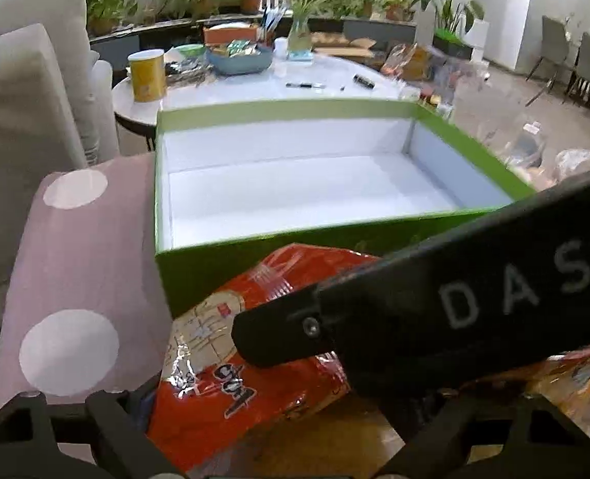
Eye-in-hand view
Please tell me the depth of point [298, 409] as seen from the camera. Seen from the camera, point [298, 409] lies at a depth of 11.1 centimetres.
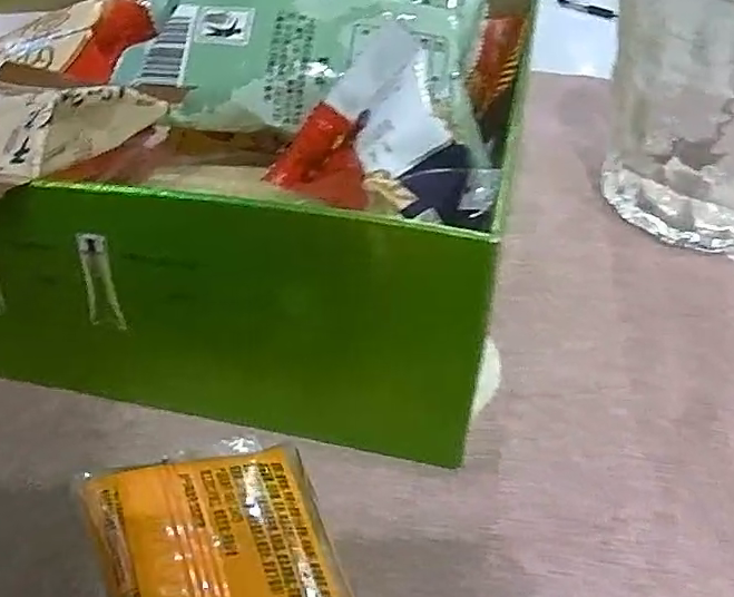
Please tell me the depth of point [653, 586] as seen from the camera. Seen from the camera, point [653, 586] lies at a depth of 18.3 centimetres.
